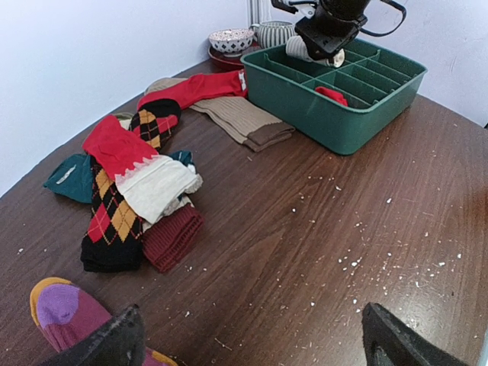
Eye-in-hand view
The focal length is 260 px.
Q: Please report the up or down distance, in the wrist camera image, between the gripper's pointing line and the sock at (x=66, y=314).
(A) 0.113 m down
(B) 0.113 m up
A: A
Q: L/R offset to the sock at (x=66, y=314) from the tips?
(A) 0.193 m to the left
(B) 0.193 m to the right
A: A
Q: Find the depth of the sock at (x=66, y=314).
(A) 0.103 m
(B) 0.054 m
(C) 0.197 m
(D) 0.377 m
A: C
